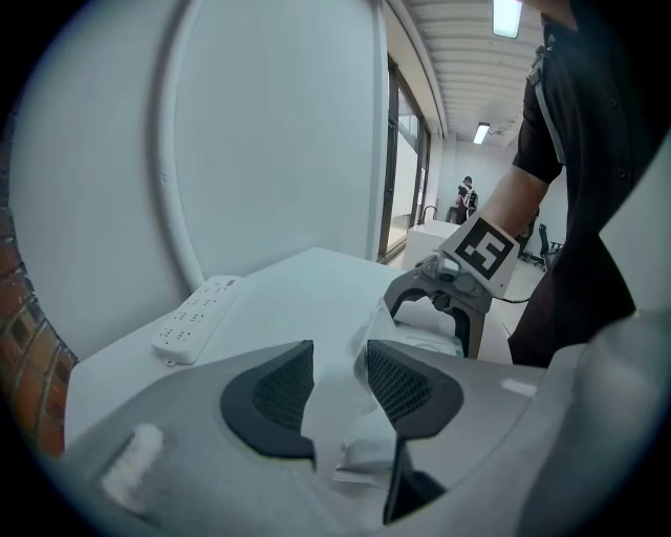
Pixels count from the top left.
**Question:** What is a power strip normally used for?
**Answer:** It lets several electrical devices be plugged in from one outlet.

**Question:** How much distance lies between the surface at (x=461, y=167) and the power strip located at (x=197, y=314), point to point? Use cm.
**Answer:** 492.7 centimeters

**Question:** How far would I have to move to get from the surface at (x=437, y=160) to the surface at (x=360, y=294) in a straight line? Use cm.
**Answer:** 450.3 centimeters

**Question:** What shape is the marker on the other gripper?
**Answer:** Square

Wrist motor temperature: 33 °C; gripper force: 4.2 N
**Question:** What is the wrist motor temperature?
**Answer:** 33 °C

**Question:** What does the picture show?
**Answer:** A fisheye view over a white table, where a person in dark clothes holds a second gripper near a pale, plastic-looking item.

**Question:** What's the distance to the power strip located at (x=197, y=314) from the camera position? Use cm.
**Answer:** 22.0 centimeters

